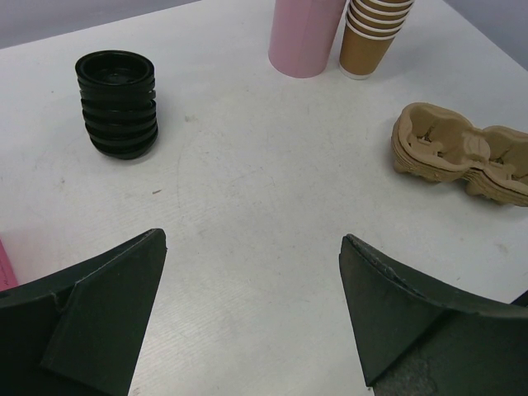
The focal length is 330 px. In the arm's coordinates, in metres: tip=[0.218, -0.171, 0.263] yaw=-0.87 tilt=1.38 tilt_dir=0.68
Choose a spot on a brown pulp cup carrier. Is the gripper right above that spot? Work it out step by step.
Brown pulp cup carrier: at (462, 153)
Where the gripper would land: (237, 319)
Gap right in the picture ≈ 0.287 m
Gap up in the picture ≈ 0.210 m
Picture right, in the arm's axes = (cos(yaw), sin(yaw)) = (cos(-0.87), sin(-0.87)) = (0.645, -0.764)
Picture up, in the arm's axes = (-sin(yaw), cos(yaw)) = (0.764, 0.645)
Move = gap right * picture right + gap up * picture up = 0.287 * (0.645, -0.764) + 0.210 * (0.764, 0.645) = (0.346, -0.084) m
Target = tip + move = (0.218, -0.171) + (0.346, -0.084) = (0.564, -0.255) m
Length of the move = sqrt(0.346^2 + (-0.084)^2) = 0.356 m
Lined up (within 0.02 m)? 0.356 >= 0.02, so no
